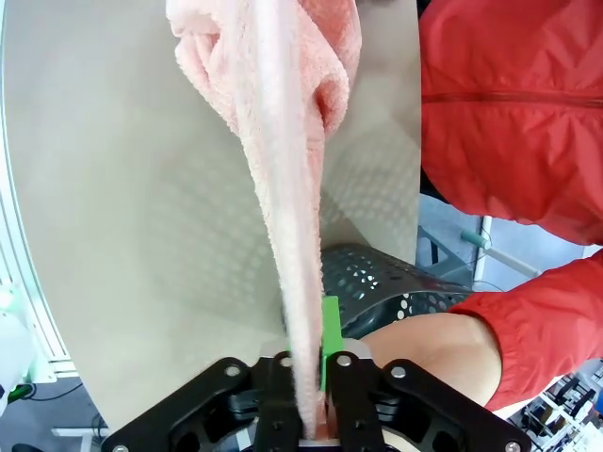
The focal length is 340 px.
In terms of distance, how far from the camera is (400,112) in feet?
1.54

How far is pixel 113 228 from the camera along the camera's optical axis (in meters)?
0.40

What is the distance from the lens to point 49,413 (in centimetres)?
136.8

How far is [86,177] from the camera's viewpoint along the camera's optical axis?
0.36 meters

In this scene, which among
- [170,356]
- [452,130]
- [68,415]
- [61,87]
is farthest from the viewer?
[68,415]

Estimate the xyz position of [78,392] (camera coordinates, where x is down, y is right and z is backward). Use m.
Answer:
(0.846, -1.186, -1.384)

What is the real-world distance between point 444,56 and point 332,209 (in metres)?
0.28

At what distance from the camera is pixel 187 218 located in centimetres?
42.6

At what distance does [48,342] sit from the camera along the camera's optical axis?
53.6 cm

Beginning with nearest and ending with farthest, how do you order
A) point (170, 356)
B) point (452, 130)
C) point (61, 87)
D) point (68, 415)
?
point (61, 87), point (452, 130), point (170, 356), point (68, 415)

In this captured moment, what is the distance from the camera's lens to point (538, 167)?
0.31 metres

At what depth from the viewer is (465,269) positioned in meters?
1.31

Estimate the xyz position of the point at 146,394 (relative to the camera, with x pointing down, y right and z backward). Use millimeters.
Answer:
(273, -264, -489)

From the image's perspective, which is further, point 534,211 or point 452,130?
point 452,130

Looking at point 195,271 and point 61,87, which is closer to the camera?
point 61,87

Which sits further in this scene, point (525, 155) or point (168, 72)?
point (168, 72)

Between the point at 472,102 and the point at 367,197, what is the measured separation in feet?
0.67

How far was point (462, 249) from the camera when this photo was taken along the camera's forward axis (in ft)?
6.07

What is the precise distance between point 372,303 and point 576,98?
30.0 centimetres

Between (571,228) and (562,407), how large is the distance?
10.959 ft

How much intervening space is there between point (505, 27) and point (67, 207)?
1.916ft

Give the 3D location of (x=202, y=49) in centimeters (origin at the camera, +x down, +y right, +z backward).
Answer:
(-18.5, -10.2, -30.1)

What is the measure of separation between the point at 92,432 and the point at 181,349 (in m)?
1.75
